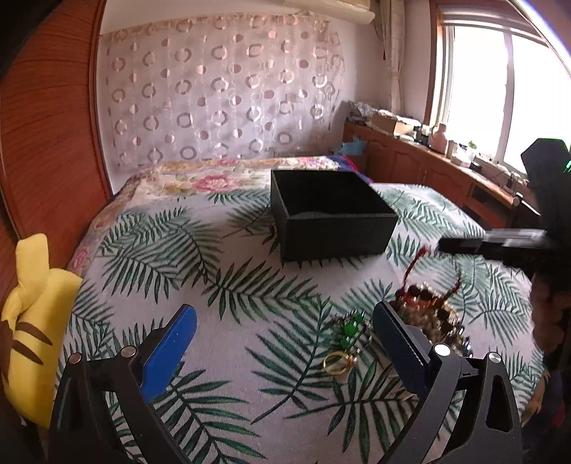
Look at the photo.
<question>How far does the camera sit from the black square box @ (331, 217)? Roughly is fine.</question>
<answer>20cm, roughly.</answer>
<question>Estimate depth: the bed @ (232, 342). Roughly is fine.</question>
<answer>Maybe 16cm.</answer>
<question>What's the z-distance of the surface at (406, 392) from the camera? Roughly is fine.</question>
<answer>Looks like 12cm.</answer>
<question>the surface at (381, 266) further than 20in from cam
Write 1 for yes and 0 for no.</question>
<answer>0</answer>
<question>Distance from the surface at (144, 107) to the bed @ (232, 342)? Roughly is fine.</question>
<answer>Estimated: 214cm.</answer>
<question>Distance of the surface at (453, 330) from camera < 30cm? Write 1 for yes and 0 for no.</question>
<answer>1</answer>
